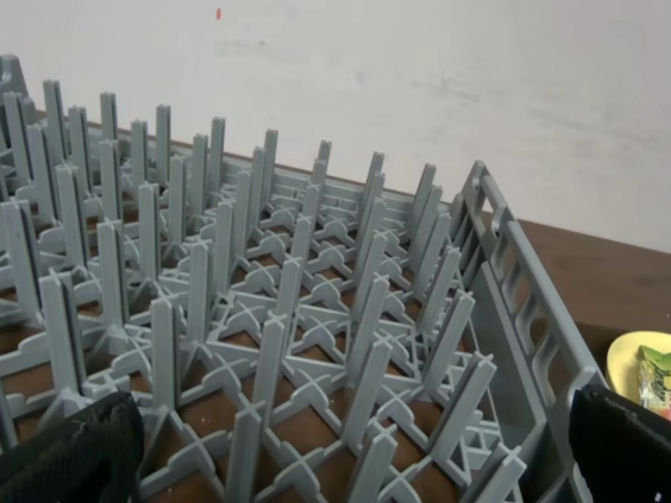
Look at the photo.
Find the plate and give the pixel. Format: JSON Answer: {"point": [628, 366]}
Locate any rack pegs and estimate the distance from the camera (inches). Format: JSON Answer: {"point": [224, 246], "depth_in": 12.8}
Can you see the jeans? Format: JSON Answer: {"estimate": false}
